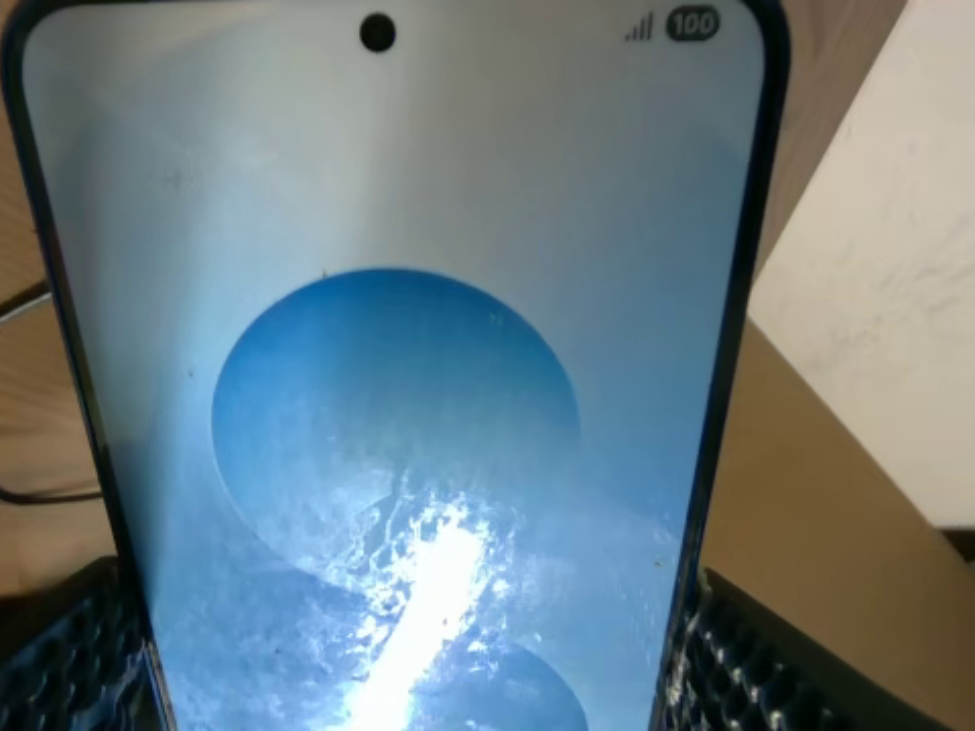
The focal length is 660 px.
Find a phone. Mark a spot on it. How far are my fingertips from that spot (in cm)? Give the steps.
Where the fingertips would meet: at (407, 599), depth ≈ 9.5 cm
Phone: at (397, 204), depth ≈ 6.7 cm
Ahead = object depth − fingertip depth = 6.7 − 9.5 = -2.8 cm
Right of the fingertips ≈ -0.1 cm
Down from the fingertips ≈ -5.0 cm
Straight-line distance = √(ahead² + right² + down²) = √((-2.8)² + (-0.1)² + (-5.0)²) = 5.7 cm
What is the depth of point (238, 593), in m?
0.09
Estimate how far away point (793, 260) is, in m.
0.72
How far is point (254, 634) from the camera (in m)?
0.09
